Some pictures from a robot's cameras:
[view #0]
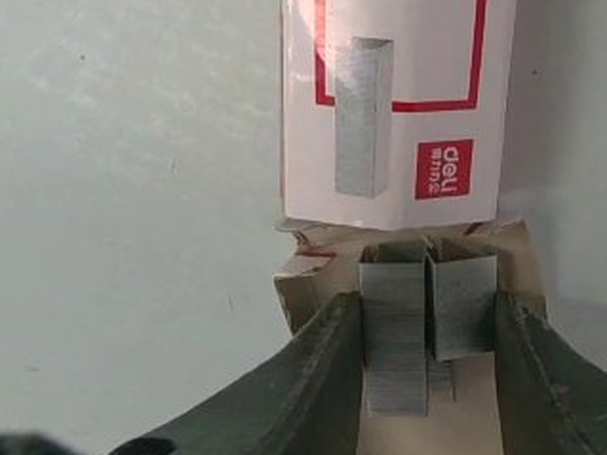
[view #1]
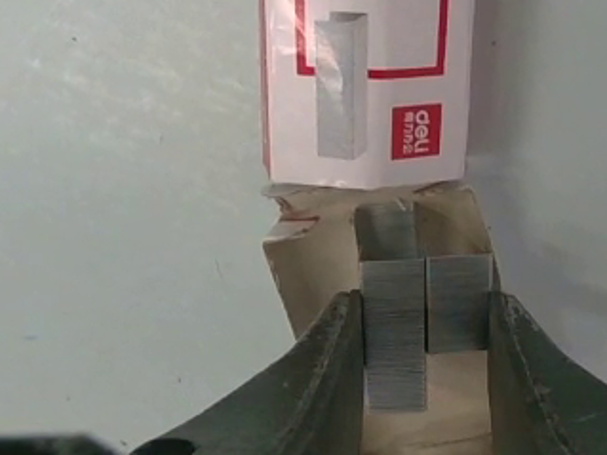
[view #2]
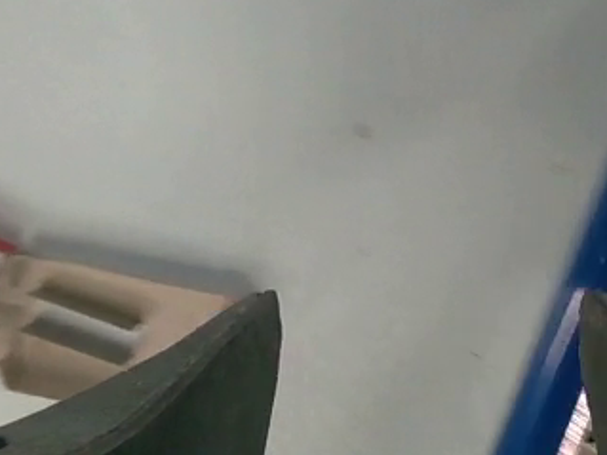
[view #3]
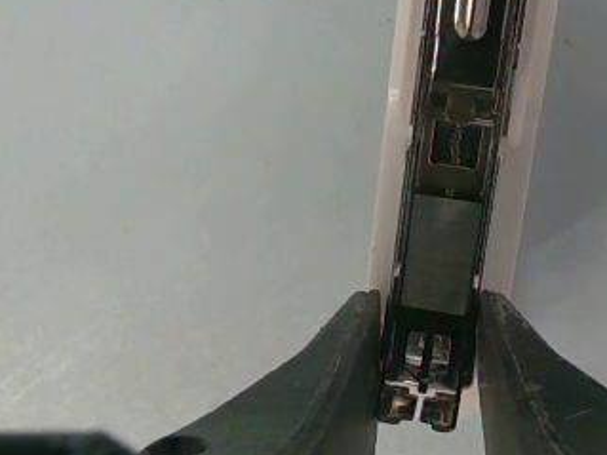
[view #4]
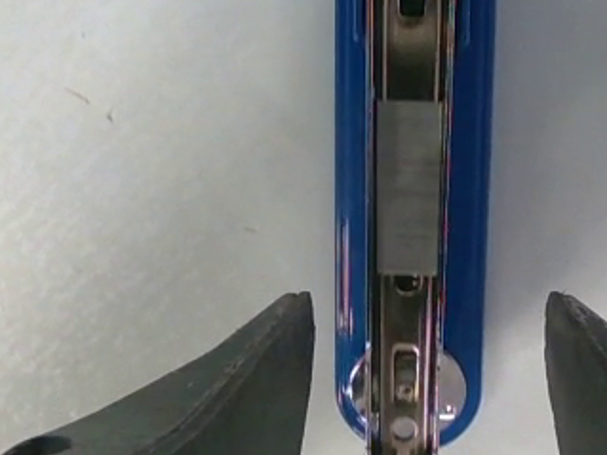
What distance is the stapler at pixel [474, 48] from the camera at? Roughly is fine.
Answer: 15 centimeters
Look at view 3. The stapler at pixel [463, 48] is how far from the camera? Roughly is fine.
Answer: 12 centimeters
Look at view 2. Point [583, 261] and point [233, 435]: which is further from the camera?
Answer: point [583, 261]
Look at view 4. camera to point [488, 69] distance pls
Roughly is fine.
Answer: 15 centimeters
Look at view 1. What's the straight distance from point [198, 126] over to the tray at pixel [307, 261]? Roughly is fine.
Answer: 4 centimeters
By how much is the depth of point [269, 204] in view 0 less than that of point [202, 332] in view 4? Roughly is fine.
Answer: 5 centimeters
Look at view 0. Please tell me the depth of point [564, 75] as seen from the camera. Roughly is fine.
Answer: 13 centimeters
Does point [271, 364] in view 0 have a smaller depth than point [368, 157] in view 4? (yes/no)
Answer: yes
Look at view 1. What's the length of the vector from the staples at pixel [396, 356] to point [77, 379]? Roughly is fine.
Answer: 8 centimeters
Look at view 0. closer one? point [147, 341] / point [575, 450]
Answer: point [575, 450]
